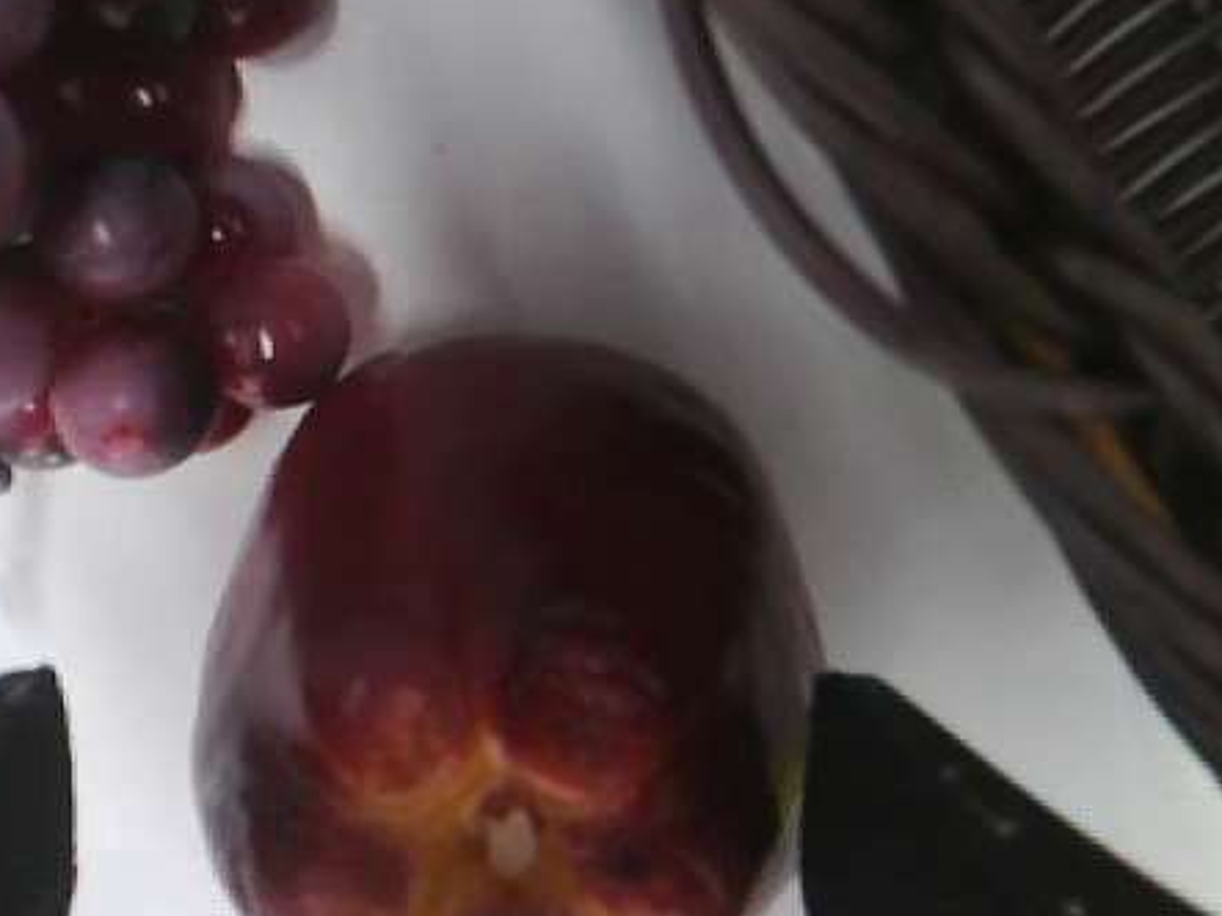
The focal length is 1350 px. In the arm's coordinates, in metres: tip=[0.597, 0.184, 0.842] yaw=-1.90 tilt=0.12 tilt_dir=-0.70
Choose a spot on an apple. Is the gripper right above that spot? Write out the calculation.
Apple: pixel (506, 685)
Going straight down, the gripper lands at: (441, 780)
Error right in the image ≈ 0.005 m
Error up in the image ≈ 0.013 m
Image right, in the arm's axes = (cos(yaw), sin(yaw)) = (cos(-1.90), sin(-1.90)) = (-0.323, -0.946)
Image up, in the arm's axes = (-sin(yaw), cos(yaw)) = (0.946, -0.323)
Move = error right × image right + error up × image up = 0.005 × (-0.323, -0.946) + 0.013 × (0.946, -0.323) = (0.011, -0.009) m
Goal = tip + move = (0.597, 0.184) + (0.011, -0.009) = (0.608, 0.175) m
Length of the move = √(0.011² + (-0.009)²) = 0.014 m
Lined up (within 0.02 m)? 0.014 < 0.02, so yes
